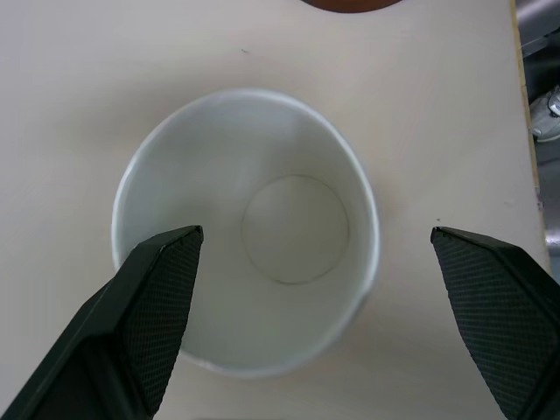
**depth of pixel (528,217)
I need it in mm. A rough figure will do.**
approx. 169 mm

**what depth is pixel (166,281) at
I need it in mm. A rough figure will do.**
approx. 75 mm

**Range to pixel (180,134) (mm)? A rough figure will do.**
approx. 100 mm

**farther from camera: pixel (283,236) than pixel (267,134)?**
yes

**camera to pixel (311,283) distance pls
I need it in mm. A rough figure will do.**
approx. 158 mm

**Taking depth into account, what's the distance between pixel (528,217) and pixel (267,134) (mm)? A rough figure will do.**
approx. 138 mm

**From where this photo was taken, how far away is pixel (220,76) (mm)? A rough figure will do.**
approx. 203 mm

